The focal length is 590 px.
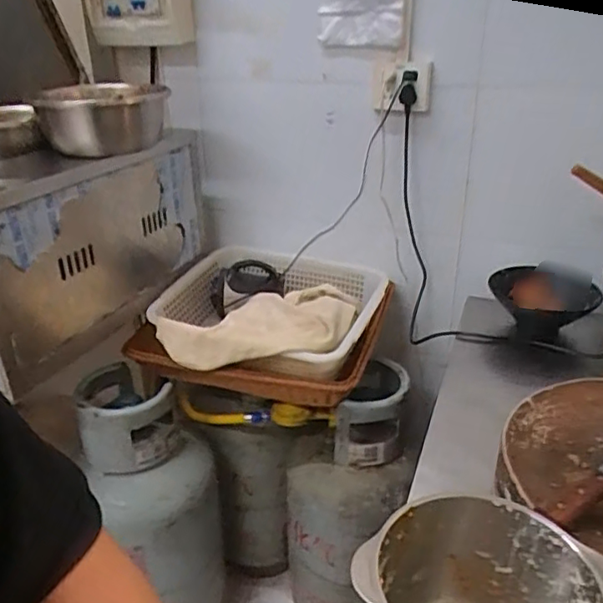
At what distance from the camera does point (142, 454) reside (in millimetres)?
1086

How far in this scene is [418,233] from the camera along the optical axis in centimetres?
122.1

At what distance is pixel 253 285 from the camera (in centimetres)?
124.8

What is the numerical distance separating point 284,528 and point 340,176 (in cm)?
79.0

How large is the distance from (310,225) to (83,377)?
0.57 m

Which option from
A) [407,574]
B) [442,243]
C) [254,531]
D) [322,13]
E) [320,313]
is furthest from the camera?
[254,531]

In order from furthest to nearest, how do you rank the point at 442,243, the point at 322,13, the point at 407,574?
the point at 442,243, the point at 322,13, the point at 407,574

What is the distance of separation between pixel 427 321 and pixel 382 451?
374mm

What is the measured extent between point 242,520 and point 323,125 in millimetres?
892

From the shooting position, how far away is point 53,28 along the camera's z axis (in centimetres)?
102.1

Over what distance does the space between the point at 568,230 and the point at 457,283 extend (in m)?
0.26

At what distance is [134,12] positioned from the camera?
1.06 metres

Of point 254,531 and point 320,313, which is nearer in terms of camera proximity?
point 320,313

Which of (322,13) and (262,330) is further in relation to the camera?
(262,330)

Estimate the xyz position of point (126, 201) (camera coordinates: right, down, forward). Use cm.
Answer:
(-31.9, -18.2, 108.4)

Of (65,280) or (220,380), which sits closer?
(65,280)

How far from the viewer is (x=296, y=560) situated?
4.148 ft

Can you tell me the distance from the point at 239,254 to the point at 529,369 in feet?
2.01

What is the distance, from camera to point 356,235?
4.112 feet

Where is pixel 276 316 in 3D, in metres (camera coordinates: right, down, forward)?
(-0.045, 0.028, 1.096)

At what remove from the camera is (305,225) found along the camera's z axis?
1.32 meters

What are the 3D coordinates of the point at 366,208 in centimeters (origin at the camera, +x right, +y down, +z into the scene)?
(13.0, -18.7, 119.5)

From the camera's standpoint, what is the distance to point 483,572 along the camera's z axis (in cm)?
59.7
